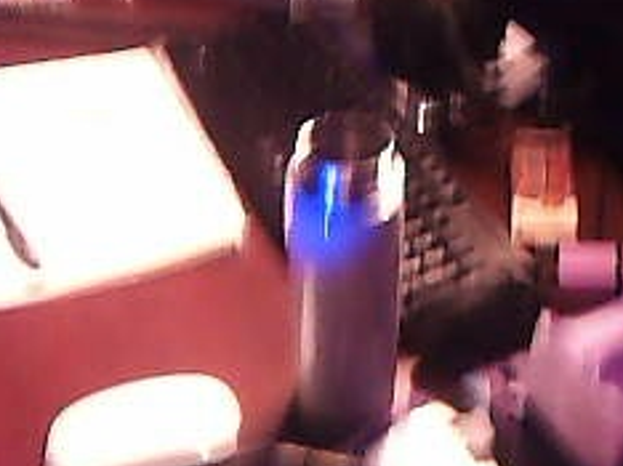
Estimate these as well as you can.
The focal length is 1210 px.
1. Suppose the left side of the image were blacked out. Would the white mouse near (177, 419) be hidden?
yes
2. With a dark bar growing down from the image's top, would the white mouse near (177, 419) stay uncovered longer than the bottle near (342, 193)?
yes
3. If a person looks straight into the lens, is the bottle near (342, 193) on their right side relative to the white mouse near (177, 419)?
no
